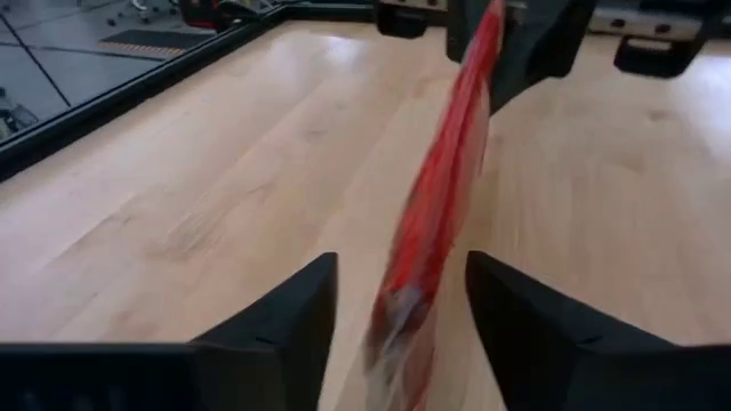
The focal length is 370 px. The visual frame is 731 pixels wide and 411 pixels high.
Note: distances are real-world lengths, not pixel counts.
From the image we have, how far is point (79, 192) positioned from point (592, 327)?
320 mm

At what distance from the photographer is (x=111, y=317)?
7.21 inches

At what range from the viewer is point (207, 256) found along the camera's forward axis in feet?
0.699

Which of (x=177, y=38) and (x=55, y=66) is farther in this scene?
(x=177, y=38)

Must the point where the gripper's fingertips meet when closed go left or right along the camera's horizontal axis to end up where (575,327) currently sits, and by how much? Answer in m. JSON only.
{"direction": "right", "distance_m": 0.025}

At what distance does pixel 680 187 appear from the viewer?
246mm

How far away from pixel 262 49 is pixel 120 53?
359.2cm

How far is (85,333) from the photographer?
0.176m

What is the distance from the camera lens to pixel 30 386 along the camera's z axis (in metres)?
0.035

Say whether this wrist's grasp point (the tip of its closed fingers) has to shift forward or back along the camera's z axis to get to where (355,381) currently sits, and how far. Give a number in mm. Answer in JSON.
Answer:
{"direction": "forward", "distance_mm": 46}

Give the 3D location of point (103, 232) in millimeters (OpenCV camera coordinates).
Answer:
(-167, 15, 231)

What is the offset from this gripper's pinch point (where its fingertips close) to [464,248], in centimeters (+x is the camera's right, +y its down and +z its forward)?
(4.5, 0.3, 10.2)

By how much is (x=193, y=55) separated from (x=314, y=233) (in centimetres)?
34.3

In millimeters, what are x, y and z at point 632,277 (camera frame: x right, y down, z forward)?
(138, 36, 191)

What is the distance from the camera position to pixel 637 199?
238mm

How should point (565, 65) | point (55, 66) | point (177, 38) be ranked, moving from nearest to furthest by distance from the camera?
point (565, 65), point (55, 66), point (177, 38)

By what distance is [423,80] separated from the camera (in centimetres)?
39.8

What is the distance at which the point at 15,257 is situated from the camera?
0.712 ft

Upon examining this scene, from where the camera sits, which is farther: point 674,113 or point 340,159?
point 674,113

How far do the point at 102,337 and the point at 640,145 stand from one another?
0.375 m

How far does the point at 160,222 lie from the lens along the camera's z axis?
0.237 meters

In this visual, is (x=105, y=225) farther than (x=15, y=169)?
No

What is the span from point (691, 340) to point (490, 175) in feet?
0.467

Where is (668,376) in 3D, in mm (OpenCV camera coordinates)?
(34, 19, 42)

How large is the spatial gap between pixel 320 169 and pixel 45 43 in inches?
180.98

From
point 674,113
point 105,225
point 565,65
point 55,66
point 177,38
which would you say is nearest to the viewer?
point 565,65

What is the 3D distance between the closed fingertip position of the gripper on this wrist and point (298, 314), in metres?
0.047
